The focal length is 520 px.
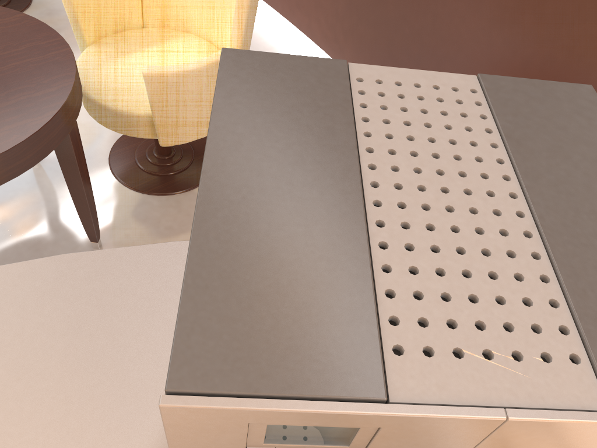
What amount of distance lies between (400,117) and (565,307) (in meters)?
0.15

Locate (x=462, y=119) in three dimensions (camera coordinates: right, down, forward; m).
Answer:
(0.11, -0.07, 0.33)

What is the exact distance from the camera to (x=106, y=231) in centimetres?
202

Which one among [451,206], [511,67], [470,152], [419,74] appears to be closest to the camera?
[451,206]

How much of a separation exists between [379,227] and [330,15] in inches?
105

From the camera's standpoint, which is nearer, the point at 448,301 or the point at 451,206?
the point at 448,301

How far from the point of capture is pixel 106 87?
186 cm

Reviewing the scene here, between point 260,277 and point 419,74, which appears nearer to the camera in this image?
point 260,277

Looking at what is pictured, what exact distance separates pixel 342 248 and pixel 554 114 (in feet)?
0.64

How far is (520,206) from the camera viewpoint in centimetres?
29

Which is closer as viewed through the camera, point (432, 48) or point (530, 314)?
point (530, 314)

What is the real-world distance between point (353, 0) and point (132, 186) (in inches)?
54.4

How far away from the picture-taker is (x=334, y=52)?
9.14 ft

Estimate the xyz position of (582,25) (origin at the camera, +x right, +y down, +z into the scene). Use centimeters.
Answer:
(85, -59, 154)

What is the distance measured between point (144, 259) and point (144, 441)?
0.22m

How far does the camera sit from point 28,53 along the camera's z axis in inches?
62.1

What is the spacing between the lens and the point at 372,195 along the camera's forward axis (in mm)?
278

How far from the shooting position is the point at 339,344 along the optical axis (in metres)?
0.22

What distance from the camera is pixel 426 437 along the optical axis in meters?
0.22

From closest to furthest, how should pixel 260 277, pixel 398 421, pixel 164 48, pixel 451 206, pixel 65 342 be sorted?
1. pixel 398 421
2. pixel 260 277
3. pixel 451 206
4. pixel 65 342
5. pixel 164 48

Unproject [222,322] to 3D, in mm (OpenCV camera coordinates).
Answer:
(-32, 41, 216)

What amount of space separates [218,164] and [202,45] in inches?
78.2

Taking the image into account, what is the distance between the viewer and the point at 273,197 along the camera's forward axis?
0.87 ft
